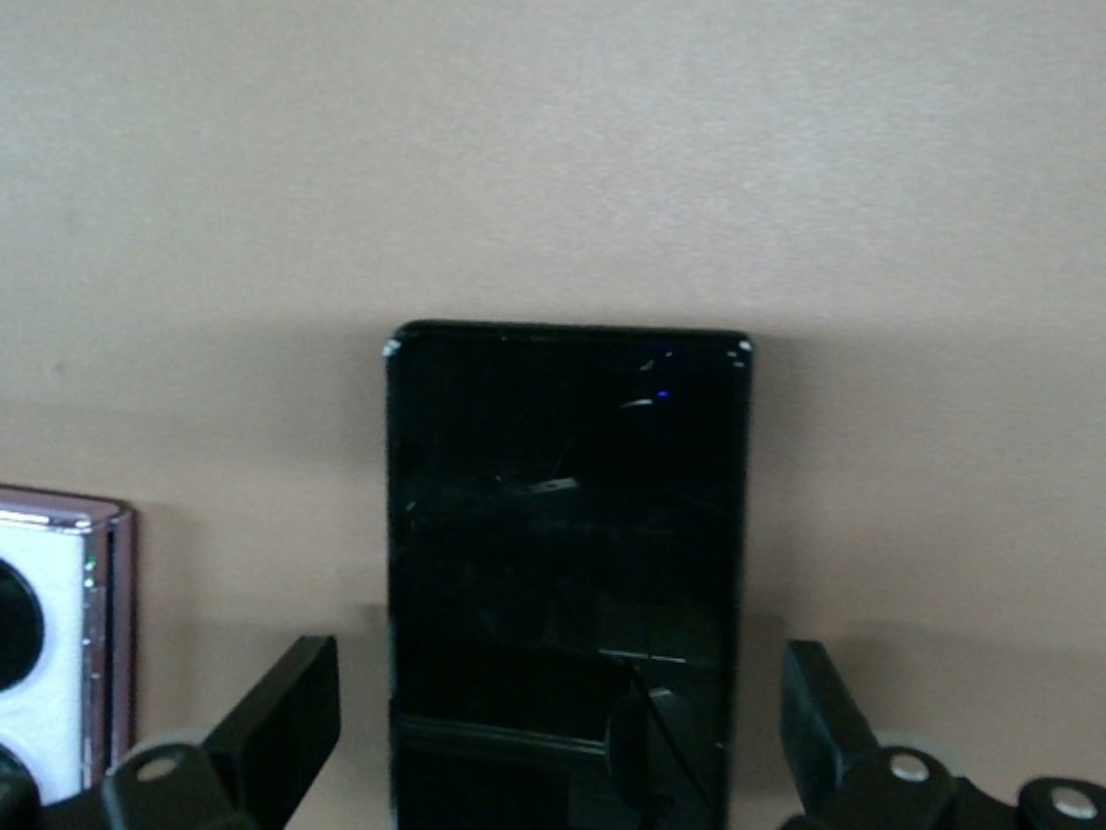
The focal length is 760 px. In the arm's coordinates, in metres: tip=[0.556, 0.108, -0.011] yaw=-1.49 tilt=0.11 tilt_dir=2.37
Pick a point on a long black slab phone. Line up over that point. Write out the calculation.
Long black slab phone: pixel (565, 567)
Going straight down, the gripper lands at: (562, 656)
Gap right in the image ≈ 0.003 m
Gap up in the image ≈ 0.027 m
Image right, in the arm's axes = (cos(yaw), sin(yaw)) = (cos(-1.49), sin(-1.49)) = (0.081, -0.997)
Image up, in the arm's axes = (-sin(yaw), cos(yaw)) = (0.997, 0.081)
Move = gap right * image right + gap up * image up = 0.003 * (0.081, -0.997) + 0.027 * (0.997, 0.081) = (0.027, -0.001) m
Target = tip + move = (0.556, 0.108) + (0.027, -0.001) = (0.583, 0.107) m
Length of the move = sqrt(0.027^2 + (-0.001)^2) = 0.027 m
Lined up already (within 0.02 m)? 0.027 >= 0.02, so no
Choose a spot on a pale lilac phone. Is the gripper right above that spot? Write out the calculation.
Pale lilac phone: pixel (49, 636)
Going straight down, the gripper lands at: (562, 656)
Gap right in the image ≈ -0.103 m
Gap up in the image ≈ 0.012 m
Image right, in the arm's axes = (cos(yaw), sin(yaw)) = (cos(-1.49), sin(-1.49)) = (0.081, -0.997)
Image up, in the arm's axes = (-sin(yaw), cos(yaw)) = (0.997, 0.081)
Move = gap right * image right + gap up * image up = -0.103 * (0.081, -0.997) + 0.012 * (0.997, 0.081) = (0.004, 0.104) m
Target = tip + move = (0.556, 0.108) + (0.004, 0.104) = (0.560, 0.212) m
Length of the move = sqrt(0.004^2 + 0.104^2) = 0.104 m
Lined up (within 0.02 m)? 0.104 >= 0.02, so no
